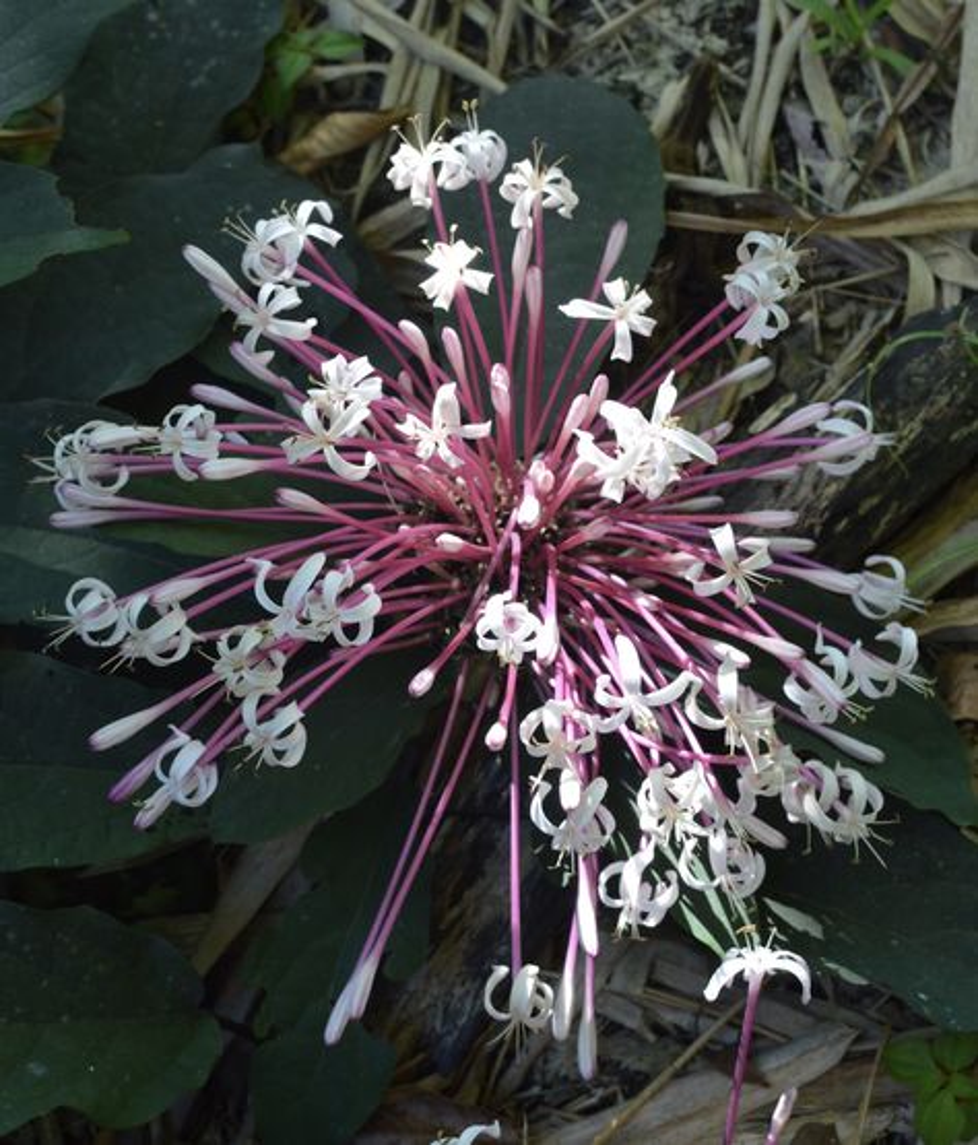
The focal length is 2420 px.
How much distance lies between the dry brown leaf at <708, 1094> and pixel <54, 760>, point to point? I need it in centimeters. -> 24.7 cm
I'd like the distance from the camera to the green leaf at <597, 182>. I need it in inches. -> 33.2 in
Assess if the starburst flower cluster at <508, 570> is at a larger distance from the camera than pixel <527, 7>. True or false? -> false
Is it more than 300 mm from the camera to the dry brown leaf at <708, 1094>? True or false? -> true
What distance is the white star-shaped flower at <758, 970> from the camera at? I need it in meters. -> 0.711 m
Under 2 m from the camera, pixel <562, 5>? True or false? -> true
